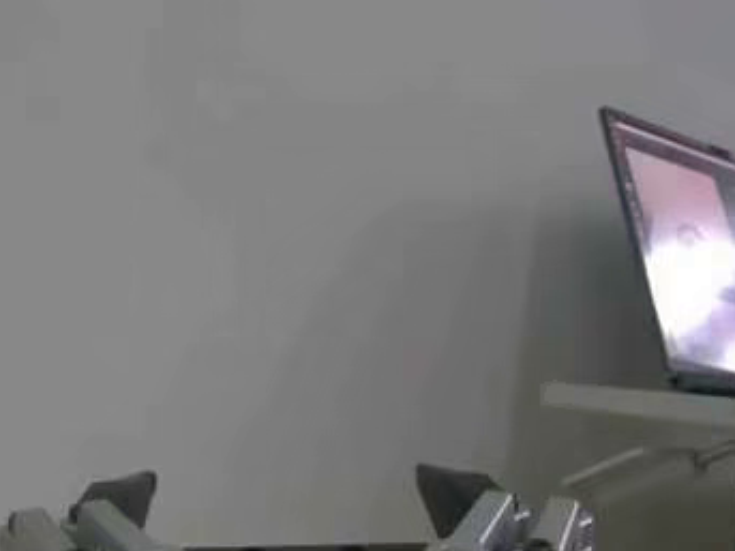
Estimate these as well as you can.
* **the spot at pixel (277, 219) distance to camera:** 584 millimetres
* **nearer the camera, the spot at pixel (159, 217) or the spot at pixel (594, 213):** the spot at pixel (159, 217)
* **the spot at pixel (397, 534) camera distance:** 603 millimetres
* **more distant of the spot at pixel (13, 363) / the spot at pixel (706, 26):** the spot at pixel (706, 26)
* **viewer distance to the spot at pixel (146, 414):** 519 millimetres
